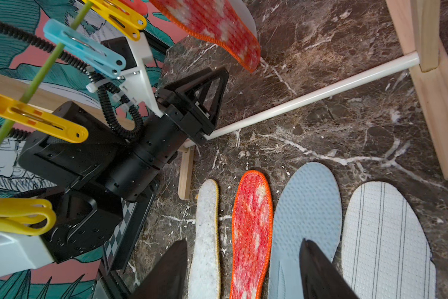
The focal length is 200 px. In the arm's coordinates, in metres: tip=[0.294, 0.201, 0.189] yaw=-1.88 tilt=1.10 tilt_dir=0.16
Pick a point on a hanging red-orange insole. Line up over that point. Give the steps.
Hanging red-orange insole: pixel (202, 9)
Where the gripper would land: (352, 245)
Gap right in the picture ~ -0.075 m
Gap up in the picture ~ 0.247 m
Picture right, in the arm's axes = (cos(yaw), sin(yaw)) = (cos(-1.88), sin(-1.88)) = (-0.304, -0.953)
Picture up, in the arm's axes = (-sin(yaw), cos(yaw)) = (0.953, -0.304)
Move = gap right * picture right + gap up * picture up = -0.075 * (-0.304, -0.953) + 0.247 * (0.953, -0.304) = (0.258, -0.004) m
Target = tip + move = (0.294, 0.201) + (0.258, -0.004) = (0.552, 0.197) m
Length of the move = sqrt(0.258**2 + (-0.004)**2) = 0.258 m
Lined up before moving (within 0.02 m)? 0.258 >= 0.02, so no
